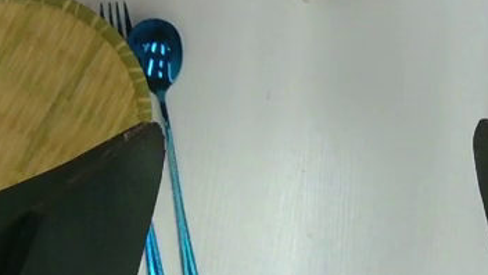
Query: In the camera image, with column numbers increasing rightward, does the blue spoon at (157, 43) have a smaller or larger column number than the gripper?
a: smaller
b: larger
Result: a: smaller
Query: Suppose the image were accidentally flipped top-to-bottom. On which side of centre would the blue spoon at (157, 43) then be, left or right?
a: right
b: left
Result: b: left
Query: If the wrist camera were remounted upside down, on which side of the fork at (117, 15) would the gripper show up in its photos, right or left?
a: right
b: left
Result: b: left
Query: After a pan to centre the fork at (117, 15) that stops halfway, on which side of centre does the fork at (117, 15) remain, right or left?
a: left
b: right
Result: a: left
